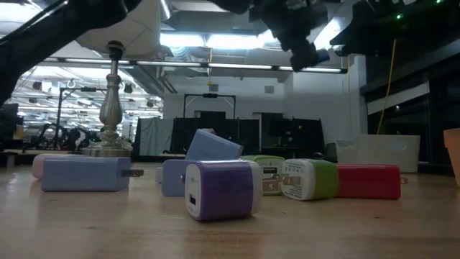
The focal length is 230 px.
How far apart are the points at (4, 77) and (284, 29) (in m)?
0.511
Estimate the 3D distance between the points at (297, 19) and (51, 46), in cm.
46.2
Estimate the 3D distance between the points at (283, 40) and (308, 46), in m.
0.063
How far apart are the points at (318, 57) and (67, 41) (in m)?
0.475
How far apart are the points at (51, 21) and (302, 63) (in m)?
0.458
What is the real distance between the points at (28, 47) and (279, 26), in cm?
44.9
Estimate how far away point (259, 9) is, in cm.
44.4
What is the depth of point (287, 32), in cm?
49.3
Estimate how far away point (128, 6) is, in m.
0.469
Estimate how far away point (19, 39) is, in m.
0.379
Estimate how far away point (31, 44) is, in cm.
38.1
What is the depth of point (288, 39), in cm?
50.7
